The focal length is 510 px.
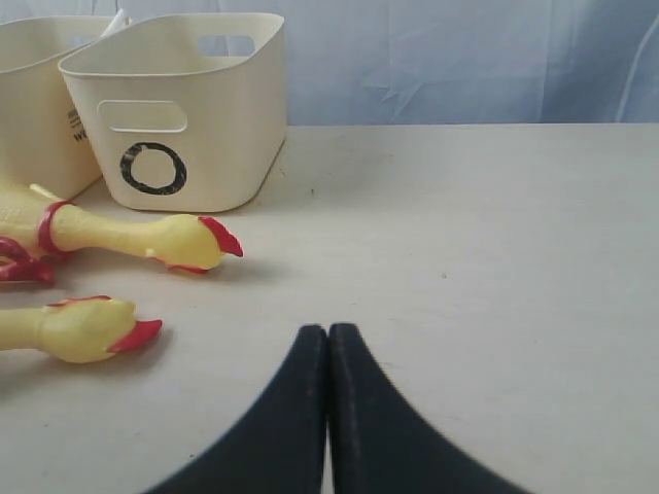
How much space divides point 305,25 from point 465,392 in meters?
0.60

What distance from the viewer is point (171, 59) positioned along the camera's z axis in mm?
634

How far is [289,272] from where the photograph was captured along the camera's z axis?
0.43 meters

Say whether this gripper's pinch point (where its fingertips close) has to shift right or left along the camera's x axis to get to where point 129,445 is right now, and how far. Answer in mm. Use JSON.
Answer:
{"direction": "left", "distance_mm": 116}

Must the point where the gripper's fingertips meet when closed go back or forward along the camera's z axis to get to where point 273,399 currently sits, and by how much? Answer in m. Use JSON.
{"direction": "back", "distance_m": 0.037}

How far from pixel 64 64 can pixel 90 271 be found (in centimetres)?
18.7

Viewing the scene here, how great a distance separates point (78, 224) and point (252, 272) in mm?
145

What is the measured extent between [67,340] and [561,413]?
31.5 centimetres

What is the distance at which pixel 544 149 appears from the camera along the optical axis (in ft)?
1.95

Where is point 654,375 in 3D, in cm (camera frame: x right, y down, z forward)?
(20.6, 9.5, 32.4)

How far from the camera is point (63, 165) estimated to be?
524 millimetres

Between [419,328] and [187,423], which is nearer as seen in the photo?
[187,423]

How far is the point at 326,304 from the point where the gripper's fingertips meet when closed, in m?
0.27

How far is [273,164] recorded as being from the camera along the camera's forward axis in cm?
59.5

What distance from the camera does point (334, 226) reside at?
481mm

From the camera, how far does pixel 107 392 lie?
1.088ft

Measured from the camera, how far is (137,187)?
49.8cm

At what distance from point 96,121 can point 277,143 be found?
21.3cm

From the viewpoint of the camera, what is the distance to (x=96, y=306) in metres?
0.35

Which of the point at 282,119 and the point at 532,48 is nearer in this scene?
the point at 282,119

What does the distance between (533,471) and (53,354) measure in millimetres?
305

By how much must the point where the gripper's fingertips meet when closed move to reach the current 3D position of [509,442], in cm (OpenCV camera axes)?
(10.3, 9.1, 17.0)

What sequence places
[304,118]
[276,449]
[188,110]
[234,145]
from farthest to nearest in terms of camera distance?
[304,118] > [234,145] > [188,110] > [276,449]

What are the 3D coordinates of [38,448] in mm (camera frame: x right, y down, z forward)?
(-170, 131, 300)

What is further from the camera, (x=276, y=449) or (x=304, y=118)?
(x=304, y=118)

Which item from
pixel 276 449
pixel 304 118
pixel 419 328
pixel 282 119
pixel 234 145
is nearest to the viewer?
pixel 276 449

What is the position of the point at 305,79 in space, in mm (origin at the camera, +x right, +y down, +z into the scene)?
(-37, -230, 801)
